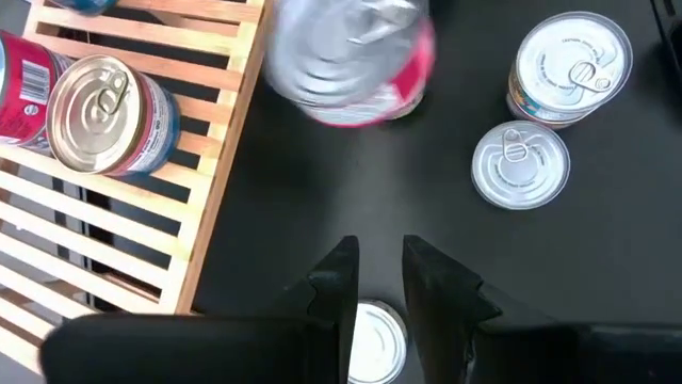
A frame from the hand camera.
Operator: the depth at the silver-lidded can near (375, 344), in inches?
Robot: That's 13.8 in.
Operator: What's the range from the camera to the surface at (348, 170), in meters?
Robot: I'd estimate 0.408 m.
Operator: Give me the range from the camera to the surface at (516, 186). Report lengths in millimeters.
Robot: Roughly 330 mm.
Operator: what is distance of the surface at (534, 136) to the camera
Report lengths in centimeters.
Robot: Close to 32.9 cm.
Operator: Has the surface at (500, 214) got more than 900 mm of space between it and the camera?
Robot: No
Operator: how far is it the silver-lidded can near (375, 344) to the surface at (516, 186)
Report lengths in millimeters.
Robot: Approximately 209 mm.
